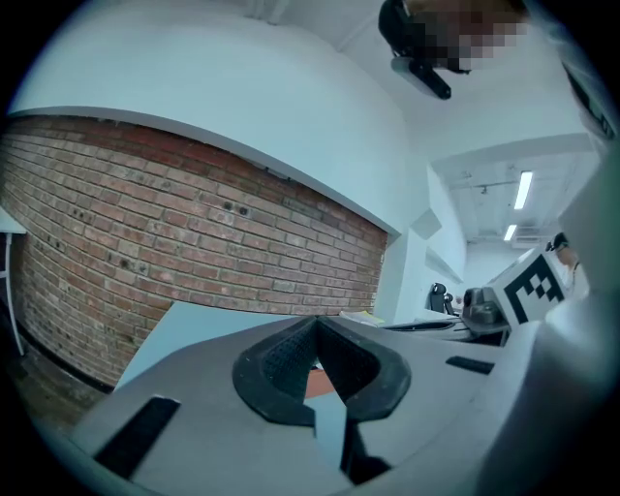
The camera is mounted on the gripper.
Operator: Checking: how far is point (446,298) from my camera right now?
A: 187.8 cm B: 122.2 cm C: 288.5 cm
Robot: A
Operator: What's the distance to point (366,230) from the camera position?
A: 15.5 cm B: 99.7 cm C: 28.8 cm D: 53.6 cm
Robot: B
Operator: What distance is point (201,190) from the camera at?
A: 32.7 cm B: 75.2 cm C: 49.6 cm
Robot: C
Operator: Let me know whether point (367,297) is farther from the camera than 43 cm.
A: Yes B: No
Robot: A
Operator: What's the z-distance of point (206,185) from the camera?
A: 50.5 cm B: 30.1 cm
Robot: A
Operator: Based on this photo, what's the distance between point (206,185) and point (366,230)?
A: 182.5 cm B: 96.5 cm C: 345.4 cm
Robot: B
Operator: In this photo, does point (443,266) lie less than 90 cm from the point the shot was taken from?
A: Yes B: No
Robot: B
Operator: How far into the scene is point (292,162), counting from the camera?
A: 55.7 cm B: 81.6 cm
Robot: A
